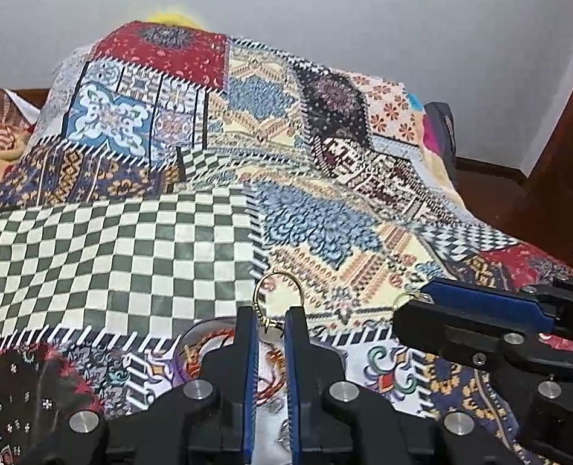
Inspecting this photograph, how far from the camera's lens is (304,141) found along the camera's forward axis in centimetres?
61.2

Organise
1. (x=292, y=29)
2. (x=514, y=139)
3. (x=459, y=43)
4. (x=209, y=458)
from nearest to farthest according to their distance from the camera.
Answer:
(x=209, y=458)
(x=292, y=29)
(x=459, y=43)
(x=514, y=139)

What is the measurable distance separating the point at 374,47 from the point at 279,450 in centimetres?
156.9

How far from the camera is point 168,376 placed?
0.686ft

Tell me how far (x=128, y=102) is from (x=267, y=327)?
434 millimetres

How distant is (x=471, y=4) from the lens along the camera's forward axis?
1280mm

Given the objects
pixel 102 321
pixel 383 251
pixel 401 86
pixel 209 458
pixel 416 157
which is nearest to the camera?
pixel 209 458

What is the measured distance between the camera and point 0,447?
0.164 metres

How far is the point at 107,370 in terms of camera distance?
0.653 ft

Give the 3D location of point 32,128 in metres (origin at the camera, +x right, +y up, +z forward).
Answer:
(-0.583, 0.238, 0.685)

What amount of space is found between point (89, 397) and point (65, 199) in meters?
0.264

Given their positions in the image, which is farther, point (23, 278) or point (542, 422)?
point (23, 278)

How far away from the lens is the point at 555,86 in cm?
163.5

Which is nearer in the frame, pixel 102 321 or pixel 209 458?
pixel 209 458

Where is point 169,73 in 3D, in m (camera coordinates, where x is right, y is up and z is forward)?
(-0.198, 0.270, 0.568)

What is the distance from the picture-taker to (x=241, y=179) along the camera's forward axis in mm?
361

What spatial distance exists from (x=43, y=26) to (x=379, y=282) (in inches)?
59.29

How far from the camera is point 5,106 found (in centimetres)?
66.7

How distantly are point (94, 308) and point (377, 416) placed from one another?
20.3cm

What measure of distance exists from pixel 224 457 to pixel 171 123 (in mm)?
546

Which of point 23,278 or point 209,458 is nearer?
point 209,458

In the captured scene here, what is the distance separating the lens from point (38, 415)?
0.167 metres

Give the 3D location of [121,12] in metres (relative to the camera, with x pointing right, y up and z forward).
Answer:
(-0.608, 0.821, 1.104)
